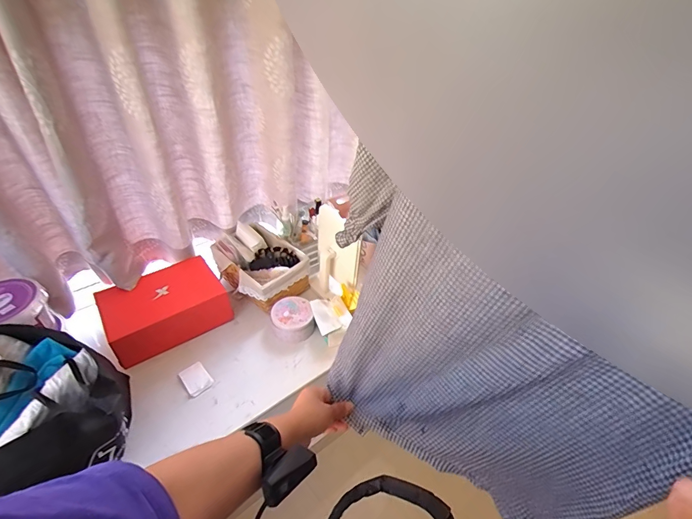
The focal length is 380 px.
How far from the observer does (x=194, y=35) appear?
0.907 metres

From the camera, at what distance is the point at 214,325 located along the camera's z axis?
117.5 cm

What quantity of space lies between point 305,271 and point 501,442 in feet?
2.800

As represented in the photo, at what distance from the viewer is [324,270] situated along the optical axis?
1.255 metres

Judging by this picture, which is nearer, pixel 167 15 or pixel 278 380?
pixel 167 15

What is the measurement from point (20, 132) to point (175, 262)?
54.3 centimetres

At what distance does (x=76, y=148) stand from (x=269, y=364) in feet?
2.431

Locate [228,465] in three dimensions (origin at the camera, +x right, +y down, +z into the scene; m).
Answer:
(-0.128, 0.224, 0.413)

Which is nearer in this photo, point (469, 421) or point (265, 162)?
point (469, 421)

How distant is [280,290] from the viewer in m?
1.181

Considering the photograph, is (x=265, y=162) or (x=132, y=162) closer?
(x=132, y=162)

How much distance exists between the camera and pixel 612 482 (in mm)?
392

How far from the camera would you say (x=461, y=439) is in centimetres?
50.3

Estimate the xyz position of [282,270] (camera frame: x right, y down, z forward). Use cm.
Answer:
(-19.4, 3.3, 116.3)

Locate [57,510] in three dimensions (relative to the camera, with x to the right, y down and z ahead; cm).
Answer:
(-20.3, 17.7, 26.8)

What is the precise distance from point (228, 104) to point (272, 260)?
480 mm

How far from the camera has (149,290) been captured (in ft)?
3.668

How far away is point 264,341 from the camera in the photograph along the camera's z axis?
1141 mm

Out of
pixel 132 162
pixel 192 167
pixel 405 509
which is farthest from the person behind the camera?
pixel 405 509

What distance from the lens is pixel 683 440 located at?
1.097 feet

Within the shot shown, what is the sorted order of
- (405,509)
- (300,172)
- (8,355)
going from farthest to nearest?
(405,509)
(300,172)
(8,355)

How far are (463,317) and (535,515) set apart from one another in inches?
11.55

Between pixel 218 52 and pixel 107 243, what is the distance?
24.68 inches
